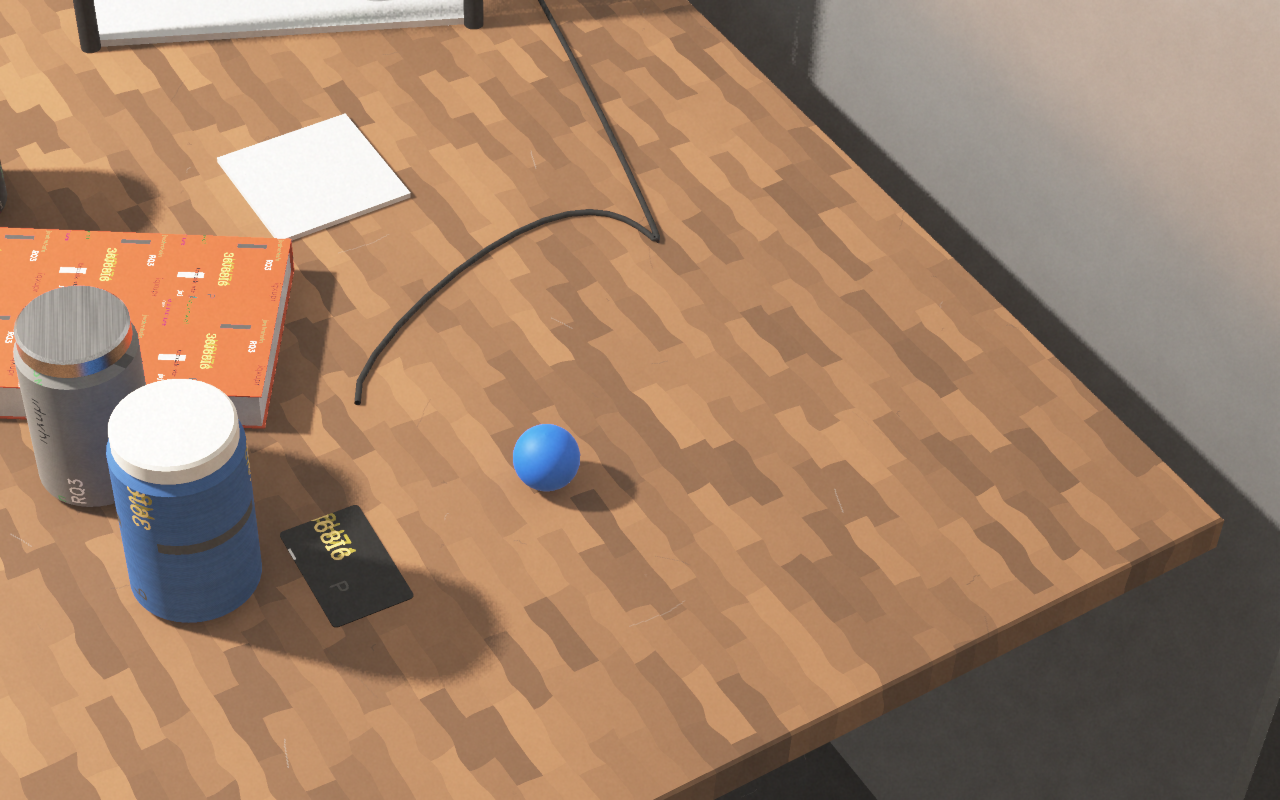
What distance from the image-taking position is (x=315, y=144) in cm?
177.8

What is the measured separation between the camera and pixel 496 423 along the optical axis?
1.591 meters

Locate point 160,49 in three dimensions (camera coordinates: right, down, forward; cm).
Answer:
(-36.6, -26.8, 185.8)

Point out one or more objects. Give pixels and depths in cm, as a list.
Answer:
- jar [184,500]: 138.3 cm

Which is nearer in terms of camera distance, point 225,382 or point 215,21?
point 225,382

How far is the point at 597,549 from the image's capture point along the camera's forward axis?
151.7cm

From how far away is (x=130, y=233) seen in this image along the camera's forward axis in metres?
1.666

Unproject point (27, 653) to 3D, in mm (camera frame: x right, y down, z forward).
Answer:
(-364, 151, 1447)

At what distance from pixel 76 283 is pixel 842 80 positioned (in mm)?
647

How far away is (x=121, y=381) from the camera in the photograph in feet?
4.802

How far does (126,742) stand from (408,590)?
19.4 cm

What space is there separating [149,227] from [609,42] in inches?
15.52

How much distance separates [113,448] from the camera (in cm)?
138.0

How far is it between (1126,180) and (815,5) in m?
0.372

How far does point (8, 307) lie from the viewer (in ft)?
5.287

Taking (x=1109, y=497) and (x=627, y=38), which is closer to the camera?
(x=1109, y=497)

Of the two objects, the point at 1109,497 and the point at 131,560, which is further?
the point at 1109,497

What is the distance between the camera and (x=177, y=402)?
1404 mm
